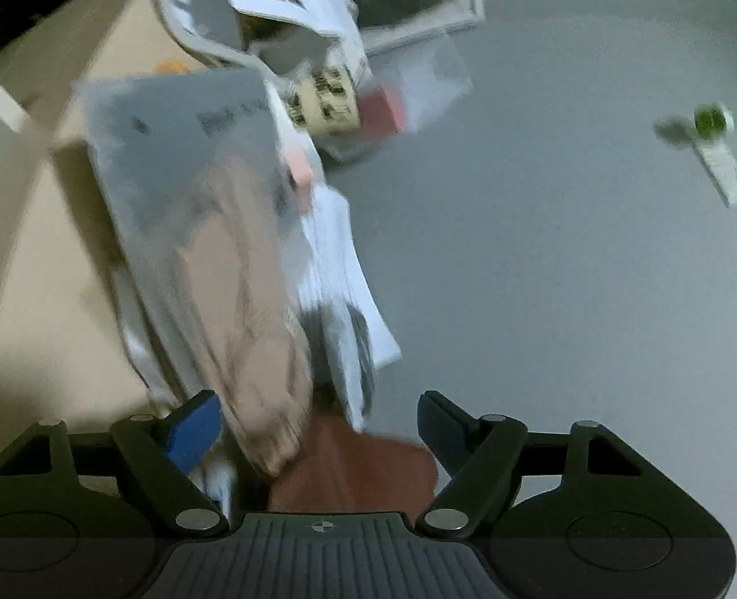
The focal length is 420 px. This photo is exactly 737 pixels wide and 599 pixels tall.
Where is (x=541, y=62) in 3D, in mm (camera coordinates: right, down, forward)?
(322, -417, 631)

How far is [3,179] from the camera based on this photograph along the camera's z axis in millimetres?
129

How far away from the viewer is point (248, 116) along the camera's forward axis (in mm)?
227

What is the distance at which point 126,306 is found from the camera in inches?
6.39

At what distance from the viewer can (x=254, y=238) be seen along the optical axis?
17.5 centimetres

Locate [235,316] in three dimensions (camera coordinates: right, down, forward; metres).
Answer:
(-0.054, 0.007, 0.167)

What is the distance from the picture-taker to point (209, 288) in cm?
15.4

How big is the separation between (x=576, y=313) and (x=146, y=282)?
0.465 metres

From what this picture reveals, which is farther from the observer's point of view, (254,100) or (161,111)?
(254,100)

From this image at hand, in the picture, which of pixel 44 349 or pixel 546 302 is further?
pixel 546 302

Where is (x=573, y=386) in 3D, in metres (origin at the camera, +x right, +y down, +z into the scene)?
(0.234, 0.097, 0.436)

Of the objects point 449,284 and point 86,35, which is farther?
point 449,284

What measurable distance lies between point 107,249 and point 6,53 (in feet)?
1.225

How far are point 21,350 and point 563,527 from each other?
0.156 m

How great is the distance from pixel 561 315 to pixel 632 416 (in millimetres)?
150

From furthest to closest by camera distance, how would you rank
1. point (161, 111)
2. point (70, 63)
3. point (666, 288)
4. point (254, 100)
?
point (666, 288), point (254, 100), point (70, 63), point (161, 111)

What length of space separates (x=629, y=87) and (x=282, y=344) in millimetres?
744

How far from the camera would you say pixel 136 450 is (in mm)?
71

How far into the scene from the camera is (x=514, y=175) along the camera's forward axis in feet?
1.820

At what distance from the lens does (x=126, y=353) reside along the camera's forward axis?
165 mm

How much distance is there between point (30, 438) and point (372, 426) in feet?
1.384

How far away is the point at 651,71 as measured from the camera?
57.8cm

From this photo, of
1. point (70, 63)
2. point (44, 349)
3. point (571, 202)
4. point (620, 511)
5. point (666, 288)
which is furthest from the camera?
point (571, 202)
